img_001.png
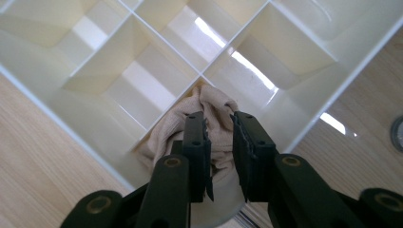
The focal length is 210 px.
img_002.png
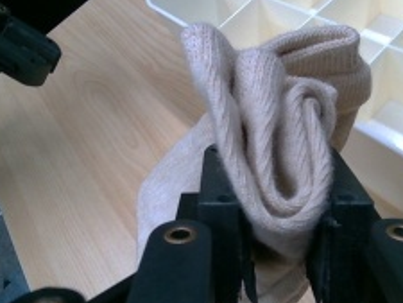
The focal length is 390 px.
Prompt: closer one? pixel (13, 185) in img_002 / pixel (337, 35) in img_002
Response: pixel (337, 35) in img_002

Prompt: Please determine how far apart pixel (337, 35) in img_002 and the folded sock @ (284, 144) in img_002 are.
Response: 3.2 cm

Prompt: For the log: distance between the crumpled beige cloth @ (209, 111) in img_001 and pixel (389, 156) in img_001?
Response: 17.4 cm

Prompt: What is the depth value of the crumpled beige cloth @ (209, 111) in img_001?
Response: 11.0 cm

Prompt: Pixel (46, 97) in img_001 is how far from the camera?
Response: 10.2 cm

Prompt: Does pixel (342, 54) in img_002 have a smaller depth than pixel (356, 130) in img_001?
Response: yep

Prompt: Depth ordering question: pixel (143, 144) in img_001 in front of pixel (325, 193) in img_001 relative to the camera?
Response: nope

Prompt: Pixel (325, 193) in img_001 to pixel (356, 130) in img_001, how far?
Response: 15.8 cm

